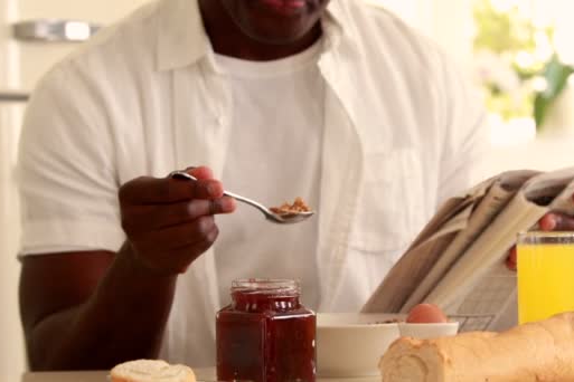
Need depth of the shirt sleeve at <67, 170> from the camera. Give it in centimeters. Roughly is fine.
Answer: The camera is 214 centimeters from the shirt sleeve at <67, 170>.
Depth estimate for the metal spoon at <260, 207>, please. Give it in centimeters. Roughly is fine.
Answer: Maybe 189 centimeters.
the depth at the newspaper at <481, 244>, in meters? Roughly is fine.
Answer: The camera is 1.88 meters from the newspaper at <481, 244>.
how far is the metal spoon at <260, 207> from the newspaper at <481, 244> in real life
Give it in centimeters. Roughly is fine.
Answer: I get 23 centimeters.
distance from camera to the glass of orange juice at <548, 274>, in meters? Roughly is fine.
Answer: I'd say 1.82 meters.
